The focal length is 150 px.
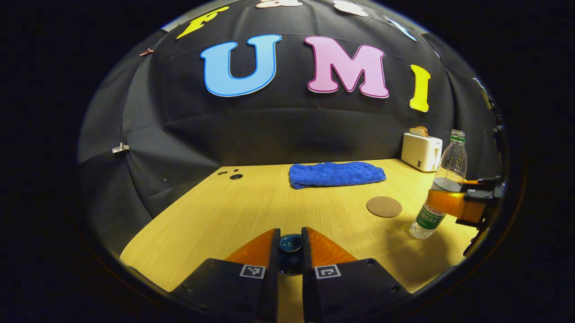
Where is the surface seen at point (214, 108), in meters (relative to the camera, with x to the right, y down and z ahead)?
(-0.292, -0.251, 0.478)

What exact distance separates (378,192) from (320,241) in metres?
0.331

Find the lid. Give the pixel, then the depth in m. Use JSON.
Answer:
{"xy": [289, 243], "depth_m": 0.116}

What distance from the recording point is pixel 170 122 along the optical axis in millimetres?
484

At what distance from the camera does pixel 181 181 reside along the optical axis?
1.904ft

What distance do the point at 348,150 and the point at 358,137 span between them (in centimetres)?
8.2

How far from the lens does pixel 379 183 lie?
391mm

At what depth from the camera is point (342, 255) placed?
0.266ft

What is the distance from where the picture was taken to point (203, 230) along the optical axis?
24.2 cm

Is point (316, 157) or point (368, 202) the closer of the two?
point (368, 202)

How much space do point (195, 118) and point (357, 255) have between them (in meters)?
0.725

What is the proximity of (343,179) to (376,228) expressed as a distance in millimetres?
233

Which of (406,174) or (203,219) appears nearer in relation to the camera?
(203,219)

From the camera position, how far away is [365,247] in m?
0.177

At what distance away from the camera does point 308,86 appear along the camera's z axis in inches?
17.24

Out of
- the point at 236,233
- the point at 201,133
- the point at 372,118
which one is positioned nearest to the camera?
the point at 236,233

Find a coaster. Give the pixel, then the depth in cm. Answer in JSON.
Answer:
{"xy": [384, 207], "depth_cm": 27.4}

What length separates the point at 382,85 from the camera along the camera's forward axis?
0.393 metres

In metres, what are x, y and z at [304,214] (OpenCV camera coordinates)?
(0.039, 0.132, 0.305)
